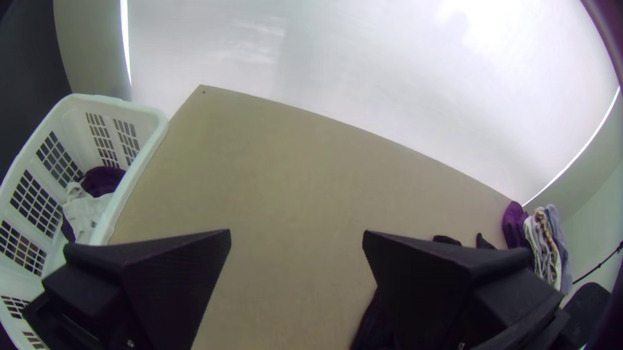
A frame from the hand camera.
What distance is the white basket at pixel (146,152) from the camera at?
12 inches.
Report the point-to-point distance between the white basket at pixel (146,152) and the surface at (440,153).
30 inches.
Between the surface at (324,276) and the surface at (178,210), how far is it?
9 inches.
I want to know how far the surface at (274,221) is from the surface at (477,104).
24 inches.
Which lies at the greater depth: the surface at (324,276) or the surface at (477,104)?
The surface at (477,104).
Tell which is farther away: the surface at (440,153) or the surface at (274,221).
The surface at (440,153).
